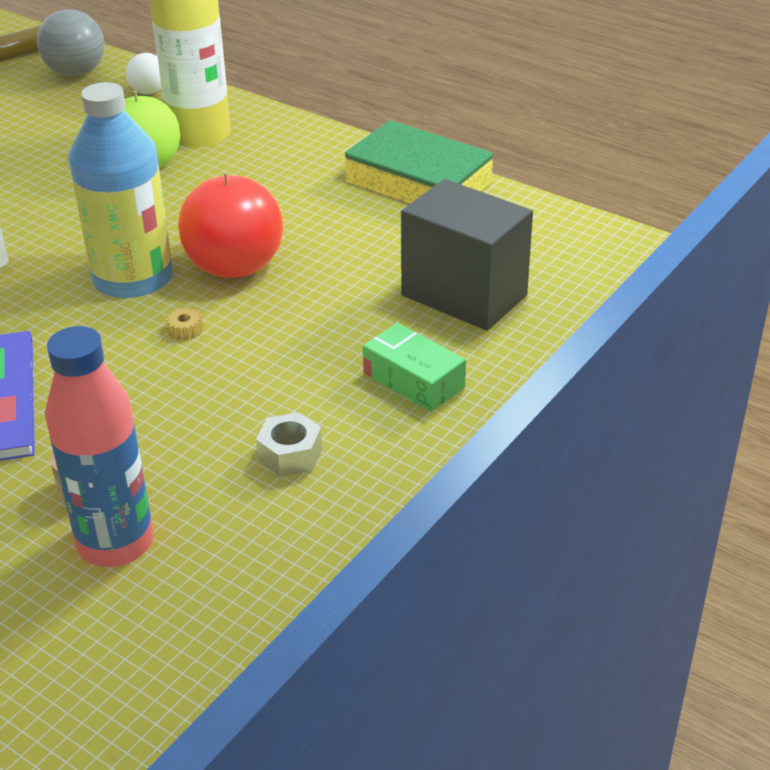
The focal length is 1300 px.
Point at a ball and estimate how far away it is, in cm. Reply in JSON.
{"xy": [70, 43], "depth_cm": 128.5}
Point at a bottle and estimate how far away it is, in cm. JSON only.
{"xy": [96, 451], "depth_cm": 74.6}
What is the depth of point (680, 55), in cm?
319.7
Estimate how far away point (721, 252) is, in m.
0.915
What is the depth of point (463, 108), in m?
2.996
